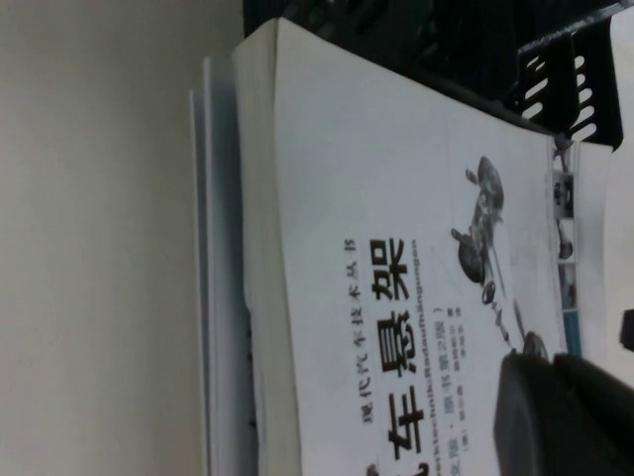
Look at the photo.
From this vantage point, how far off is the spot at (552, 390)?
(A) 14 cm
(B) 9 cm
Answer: B
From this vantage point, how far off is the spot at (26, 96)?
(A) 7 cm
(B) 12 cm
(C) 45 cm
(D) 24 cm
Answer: D
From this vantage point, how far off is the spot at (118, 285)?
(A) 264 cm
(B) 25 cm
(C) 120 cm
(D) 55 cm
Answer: B
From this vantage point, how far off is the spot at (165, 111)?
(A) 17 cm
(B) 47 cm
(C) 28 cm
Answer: C
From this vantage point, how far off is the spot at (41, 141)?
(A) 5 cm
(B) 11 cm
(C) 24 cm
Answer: C
